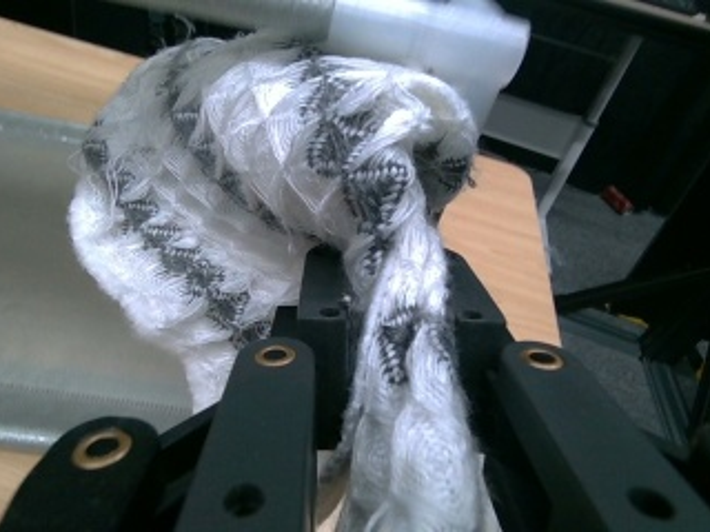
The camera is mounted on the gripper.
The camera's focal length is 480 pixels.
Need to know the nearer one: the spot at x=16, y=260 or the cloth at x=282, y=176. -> The cloth at x=282, y=176 is in front.
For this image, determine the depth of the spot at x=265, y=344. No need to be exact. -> Estimated at 75 mm.
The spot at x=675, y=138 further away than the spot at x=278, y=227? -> Yes.
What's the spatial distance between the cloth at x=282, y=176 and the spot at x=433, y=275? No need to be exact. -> The distance is about 35 mm.
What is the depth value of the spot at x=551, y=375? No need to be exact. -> Roughly 70 mm from the viewpoint.
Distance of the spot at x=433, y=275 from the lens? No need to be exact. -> Its depth is about 88 mm.
